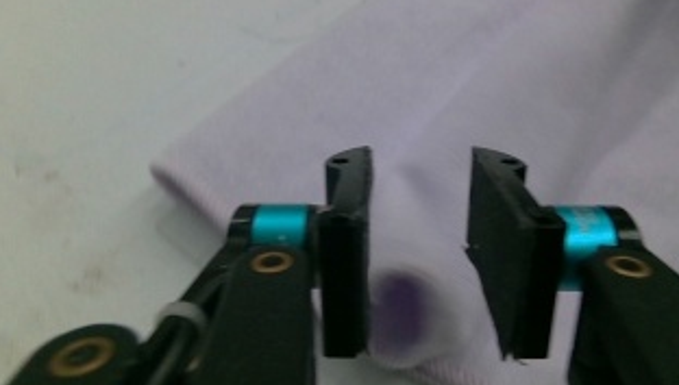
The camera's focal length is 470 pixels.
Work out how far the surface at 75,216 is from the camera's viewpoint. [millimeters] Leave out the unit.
197
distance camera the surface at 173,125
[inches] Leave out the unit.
8.9
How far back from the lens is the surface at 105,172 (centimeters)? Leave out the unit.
20.9
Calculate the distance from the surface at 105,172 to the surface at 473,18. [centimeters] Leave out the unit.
22.3
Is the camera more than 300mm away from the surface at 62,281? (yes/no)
no
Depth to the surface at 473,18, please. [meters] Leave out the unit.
0.285
